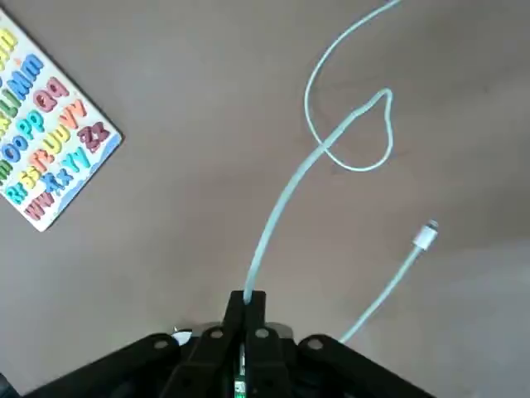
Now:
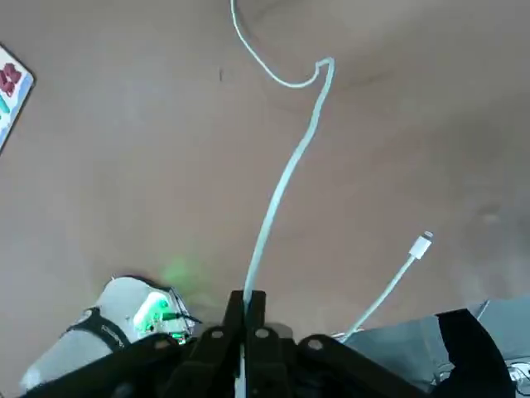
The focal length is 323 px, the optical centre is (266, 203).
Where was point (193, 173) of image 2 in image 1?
[283, 253]
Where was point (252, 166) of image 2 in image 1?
[348, 256]
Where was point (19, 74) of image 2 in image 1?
[107, 133]
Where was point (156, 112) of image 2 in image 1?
[255, 191]
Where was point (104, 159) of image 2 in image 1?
[187, 225]
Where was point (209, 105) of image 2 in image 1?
[315, 194]
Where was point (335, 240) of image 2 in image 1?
[418, 332]
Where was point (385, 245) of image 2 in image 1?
[468, 343]
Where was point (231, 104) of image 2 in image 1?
[339, 197]
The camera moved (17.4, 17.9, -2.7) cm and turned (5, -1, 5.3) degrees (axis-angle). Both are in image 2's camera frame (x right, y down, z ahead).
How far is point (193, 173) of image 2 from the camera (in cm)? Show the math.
Same point in image 1: (283, 253)
Lens distortion: small
Corrected for the turn = (283, 253) rotated by (-5, 1, -5.3) degrees = (295, 280)
Shift in y = 280 − 173 = 107 px
Pixels from centre = 280 − 203 = 77 px
Depth = (focal length × move down − pixels from centre × move ahead) / shift = (323 × 17.9 − 77 × (-2.7)) / 107 = (5781.7 − (-207.9)) / 107 = 5989.6 / 107 = 56.0 cm
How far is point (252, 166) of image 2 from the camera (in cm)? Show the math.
Same point in image 1: (348, 256)
Lens distortion: small
Corrected for the turn = (348, 256) rotated by (-5, 1, -5.3) degrees = (361, 277)
Shift in y = 277 − 166 = 111 px
Pixels from centre = 277 − 203 = 74 px
Depth = (focal length × move down − pixels from centre × move ahead) / shift = (323 × 17.9 − 74 × (-2.7)) / 111 = (5781.7 − (-199.8)) / 111 = 5981.5 / 111 = 53.9 cm
